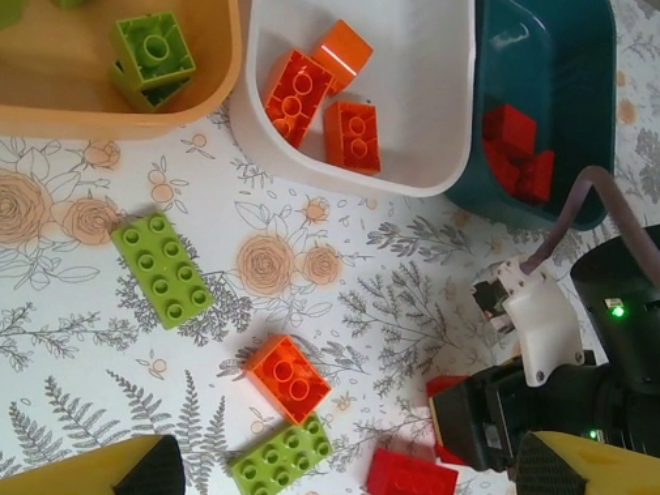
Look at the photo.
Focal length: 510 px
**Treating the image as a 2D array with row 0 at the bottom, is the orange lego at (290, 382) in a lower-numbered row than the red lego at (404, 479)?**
no

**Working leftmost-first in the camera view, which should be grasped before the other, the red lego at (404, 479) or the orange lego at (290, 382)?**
the orange lego

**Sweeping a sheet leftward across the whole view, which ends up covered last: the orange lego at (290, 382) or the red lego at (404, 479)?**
the orange lego

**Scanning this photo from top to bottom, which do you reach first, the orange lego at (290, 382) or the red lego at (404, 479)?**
the orange lego

